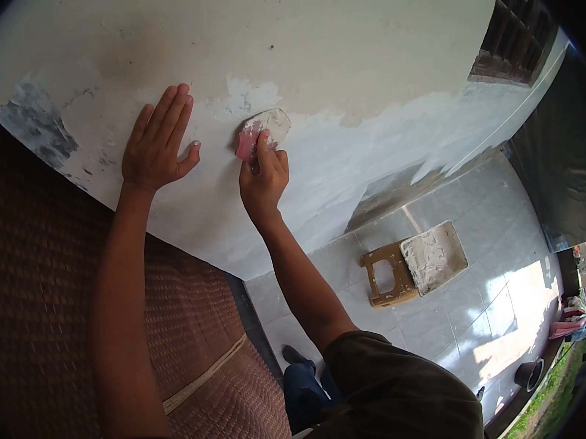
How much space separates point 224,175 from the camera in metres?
0.42

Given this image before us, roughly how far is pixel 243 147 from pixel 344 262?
123.3 centimetres

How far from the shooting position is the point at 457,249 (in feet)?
3.22

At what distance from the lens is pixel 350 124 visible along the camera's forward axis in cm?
44.0

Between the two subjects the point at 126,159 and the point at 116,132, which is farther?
the point at 126,159

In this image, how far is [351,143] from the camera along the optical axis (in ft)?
1.68

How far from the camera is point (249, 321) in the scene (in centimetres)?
128.2

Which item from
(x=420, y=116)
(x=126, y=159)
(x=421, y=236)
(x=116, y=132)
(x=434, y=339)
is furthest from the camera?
(x=434, y=339)

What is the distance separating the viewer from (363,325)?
4.132 feet

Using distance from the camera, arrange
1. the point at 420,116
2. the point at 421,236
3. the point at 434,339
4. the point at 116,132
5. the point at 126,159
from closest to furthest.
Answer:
the point at 116,132 < the point at 126,159 < the point at 420,116 < the point at 421,236 < the point at 434,339

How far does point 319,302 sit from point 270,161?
0.790 feet

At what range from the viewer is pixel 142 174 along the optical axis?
26.4 centimetres

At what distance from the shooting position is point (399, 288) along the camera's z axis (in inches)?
38.19

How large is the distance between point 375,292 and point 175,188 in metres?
1.20

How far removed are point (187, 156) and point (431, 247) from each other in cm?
110.6

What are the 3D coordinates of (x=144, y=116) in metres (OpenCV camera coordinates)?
(-0.181, -0.132, 0.213)

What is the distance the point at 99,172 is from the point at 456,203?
7.256 ft

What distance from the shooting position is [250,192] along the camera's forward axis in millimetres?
359

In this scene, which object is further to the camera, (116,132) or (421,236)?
(421,236)

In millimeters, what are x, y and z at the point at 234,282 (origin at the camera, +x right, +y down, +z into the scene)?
(-386, 421, 1425)

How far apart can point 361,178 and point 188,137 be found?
1.940 feet

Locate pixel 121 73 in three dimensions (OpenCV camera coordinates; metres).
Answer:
(-0.180, -0.161, 0.149)
